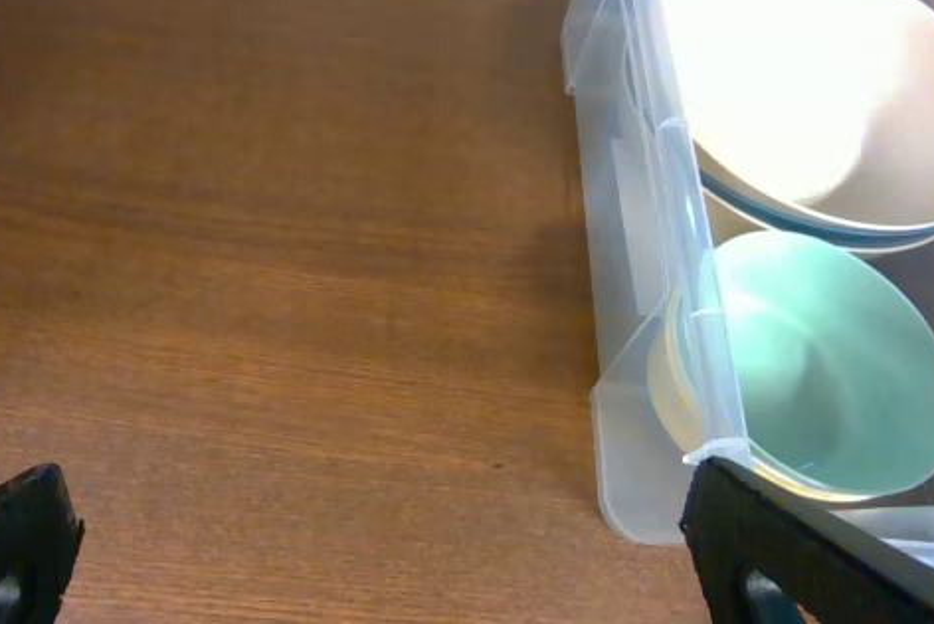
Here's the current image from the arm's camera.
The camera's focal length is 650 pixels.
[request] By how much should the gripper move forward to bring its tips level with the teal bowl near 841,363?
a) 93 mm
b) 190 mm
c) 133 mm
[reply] b
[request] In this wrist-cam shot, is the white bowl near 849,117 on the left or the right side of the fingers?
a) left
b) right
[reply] b
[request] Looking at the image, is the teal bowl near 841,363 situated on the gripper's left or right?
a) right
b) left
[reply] a
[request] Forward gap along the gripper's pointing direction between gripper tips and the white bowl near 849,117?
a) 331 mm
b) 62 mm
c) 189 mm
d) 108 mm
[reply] a
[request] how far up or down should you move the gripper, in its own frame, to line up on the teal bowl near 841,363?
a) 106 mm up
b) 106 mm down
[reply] b
